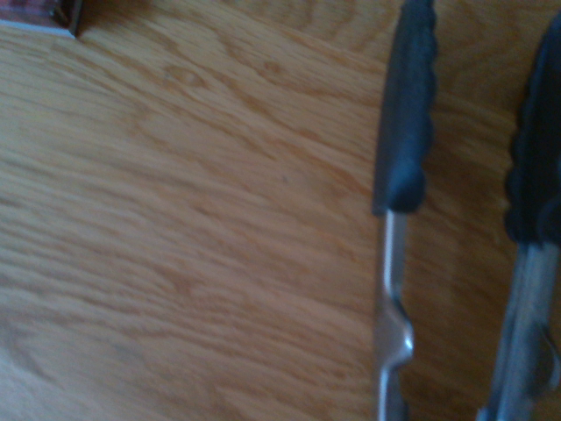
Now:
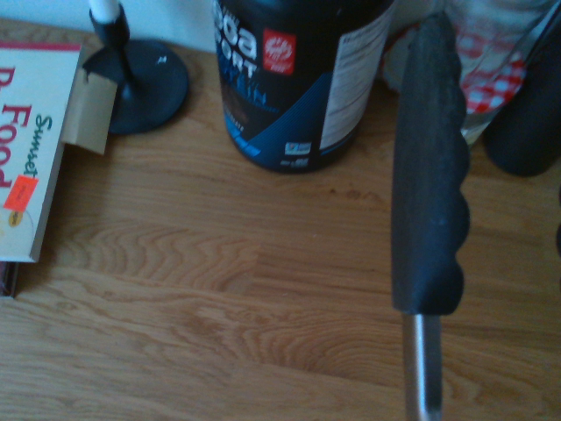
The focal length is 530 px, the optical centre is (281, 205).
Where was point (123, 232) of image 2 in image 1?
out of view
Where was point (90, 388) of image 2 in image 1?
[221, 253]
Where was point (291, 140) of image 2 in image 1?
out of view
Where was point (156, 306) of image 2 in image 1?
[369, 113]
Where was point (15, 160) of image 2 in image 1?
out of view
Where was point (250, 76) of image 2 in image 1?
out of view
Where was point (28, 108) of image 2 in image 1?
out of view
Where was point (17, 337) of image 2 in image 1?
[78, 120]
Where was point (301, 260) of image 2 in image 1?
out of view
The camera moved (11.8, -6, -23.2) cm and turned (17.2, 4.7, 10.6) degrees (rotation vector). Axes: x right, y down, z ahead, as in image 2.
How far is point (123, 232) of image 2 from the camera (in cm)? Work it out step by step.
Same point in image 1: out of view, so can't triangulate
Depth ~ 46.1 cm
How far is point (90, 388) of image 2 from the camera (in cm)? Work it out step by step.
Same point in image 1: (221, 253)
Lens distortion: small
Corrected for the turn = (221, 253) rotated by (-17.2, -4.7, -10.6) degrees = (196, 440)
Shift in x = 196 - 90 = 106 px
Pixels from centre = 196 - 281 = -85 px
Depth = (focal length * move right - pixels from centre * move ahead) / shift = (530 * 11.8 - (-85) * (-23.2)) / 106 = (6254 - 1972) / 106 = 4282 / 106 = 40.4 cm
